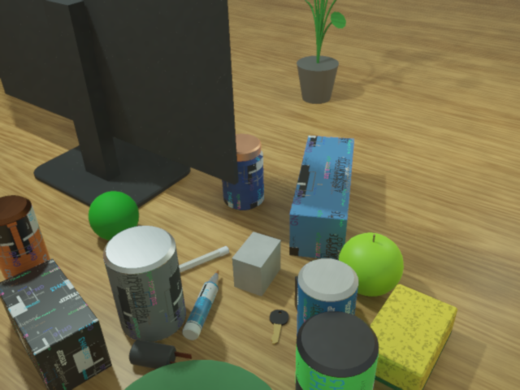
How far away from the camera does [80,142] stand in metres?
0.818

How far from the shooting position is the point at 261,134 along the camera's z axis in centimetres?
95.9

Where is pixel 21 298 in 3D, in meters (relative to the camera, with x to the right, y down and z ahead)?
(-0.243, 0.106, 0.536)

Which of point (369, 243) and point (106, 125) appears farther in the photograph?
point (106, 125)

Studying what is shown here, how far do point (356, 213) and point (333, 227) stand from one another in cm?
12.2

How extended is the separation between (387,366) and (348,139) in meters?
0.383

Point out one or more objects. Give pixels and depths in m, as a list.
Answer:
- key [278,322]: 0.589 m
- marker [201,308]: 0.590 m

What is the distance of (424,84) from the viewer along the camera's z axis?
1125 mm

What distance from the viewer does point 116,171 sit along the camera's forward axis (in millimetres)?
830

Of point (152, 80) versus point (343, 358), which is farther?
point (152, 80)

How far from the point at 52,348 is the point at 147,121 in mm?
348

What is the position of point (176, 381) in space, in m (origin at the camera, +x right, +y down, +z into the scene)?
(-0.082, 0.183, 0.516)

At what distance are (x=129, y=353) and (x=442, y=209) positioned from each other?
1.563 feet

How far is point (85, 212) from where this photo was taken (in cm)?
77.5

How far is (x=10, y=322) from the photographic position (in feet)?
1.978

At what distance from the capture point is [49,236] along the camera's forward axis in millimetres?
730

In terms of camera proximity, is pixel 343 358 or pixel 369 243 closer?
pixel 343 358

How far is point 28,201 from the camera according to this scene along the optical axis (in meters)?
0.571
